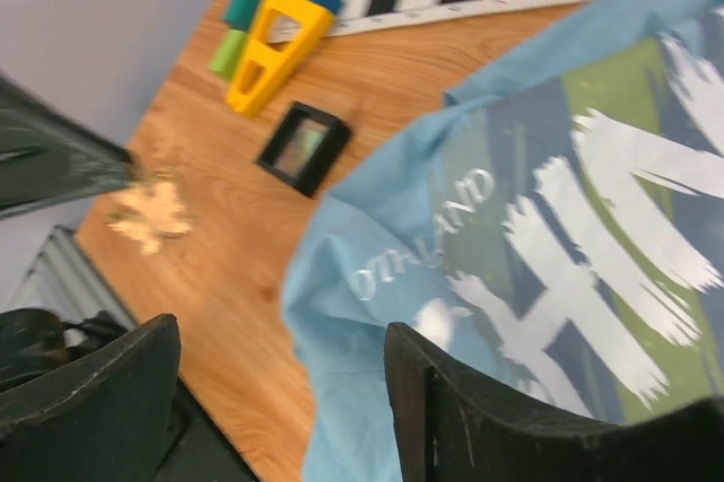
[request] A curtain drawn sideways across the camera's view hides the black-framed square sooner than the brooch. Was it drawn from the left or right?
a: right
b: left
[reply] a
[request] Would the garment at column 558, row 226 mostly fit inside a crop of the image's left half?
a: no
b: yes
[reply] a
[request] Suppose a sound pulse were emitted from the camera. Which would it hit later, the black-framed square or the brooch?
a: the black-framed square
b: the brooch
[reply] a
[request] Suppose both were swapped for identical balls at the same spots. Which ball would appear larger, the black-framed square or the brooch?
a: the brooch
b: the black-framed square
[reply] a
[request] Facing the same way as the lens, would the garment at column 558, row 226 be off to your right or left?
a: right
b: left
[reply] a
[request] If the brooch were nudged slightly to the left from the camera's view, would the brooch and the black-framed square end up closer together or further apart?
a: closer together
b: further apart
[reply] b
